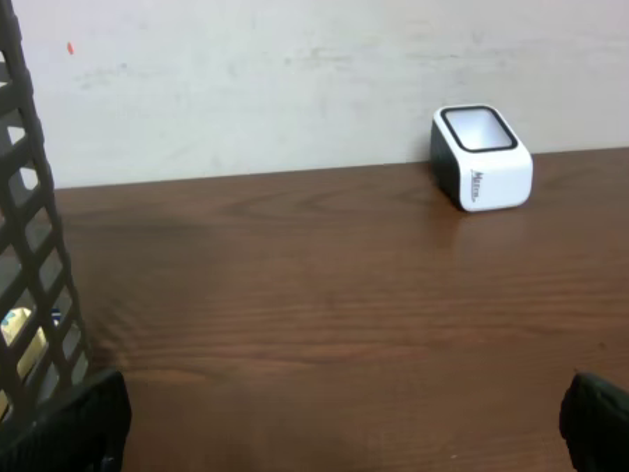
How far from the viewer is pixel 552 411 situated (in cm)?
27.8

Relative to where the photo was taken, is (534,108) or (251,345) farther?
(534,108)

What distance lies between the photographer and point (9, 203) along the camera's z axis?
19.2 cm

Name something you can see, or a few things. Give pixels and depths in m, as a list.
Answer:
- pale wall (310, 55): 0.526 m

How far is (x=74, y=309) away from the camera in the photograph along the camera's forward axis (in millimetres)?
255

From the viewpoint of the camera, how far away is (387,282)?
1.303 ft

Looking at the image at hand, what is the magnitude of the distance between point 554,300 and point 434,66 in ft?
1.060

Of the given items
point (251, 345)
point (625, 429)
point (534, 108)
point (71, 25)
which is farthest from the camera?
point (534, 108)

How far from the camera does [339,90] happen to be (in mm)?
551

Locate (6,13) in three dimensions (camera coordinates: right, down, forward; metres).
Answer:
(-0.128, -0.092, 0.195)

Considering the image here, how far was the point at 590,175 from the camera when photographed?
22.17 inches

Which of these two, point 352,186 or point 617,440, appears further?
point 352,186

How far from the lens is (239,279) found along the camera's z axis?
1.350ft

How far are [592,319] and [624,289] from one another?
0.187 ft

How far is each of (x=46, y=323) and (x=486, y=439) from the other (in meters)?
0.248

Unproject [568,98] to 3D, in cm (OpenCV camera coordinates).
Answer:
(34.3, -18.5, 58.6)

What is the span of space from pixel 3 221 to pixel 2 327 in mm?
47

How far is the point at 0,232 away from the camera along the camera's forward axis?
0.186 m
